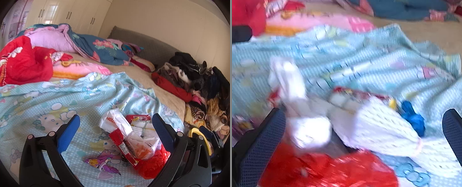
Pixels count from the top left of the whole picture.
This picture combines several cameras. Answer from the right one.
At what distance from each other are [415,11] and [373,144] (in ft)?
2.836

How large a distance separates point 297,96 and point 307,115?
0.066 m

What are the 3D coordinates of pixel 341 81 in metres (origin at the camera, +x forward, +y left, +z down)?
(0.365, 0.010, -0.023)

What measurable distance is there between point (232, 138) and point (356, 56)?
1.008 ft

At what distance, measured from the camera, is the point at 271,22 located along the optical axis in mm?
547

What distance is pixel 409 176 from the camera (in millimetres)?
220

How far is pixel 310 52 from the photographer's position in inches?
17.98

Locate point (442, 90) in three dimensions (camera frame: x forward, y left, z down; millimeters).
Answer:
(350, -188, 0)

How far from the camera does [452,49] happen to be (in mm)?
591

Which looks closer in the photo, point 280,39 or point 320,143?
point 320,143

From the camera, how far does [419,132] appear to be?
0.870 ft

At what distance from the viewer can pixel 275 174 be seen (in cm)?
16.7

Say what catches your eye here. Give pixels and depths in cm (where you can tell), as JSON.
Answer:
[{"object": "crumpled red plastic bag", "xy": [331, 181], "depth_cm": 18.3}, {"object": "white mesh sleeve", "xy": [385, 127]}]

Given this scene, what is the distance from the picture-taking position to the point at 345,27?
0.592 metres

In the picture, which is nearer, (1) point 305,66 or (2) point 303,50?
(1) point 305,66

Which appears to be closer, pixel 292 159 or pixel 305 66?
pixel 292 159

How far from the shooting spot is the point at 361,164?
0.662 feet

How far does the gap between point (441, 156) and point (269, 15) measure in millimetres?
607
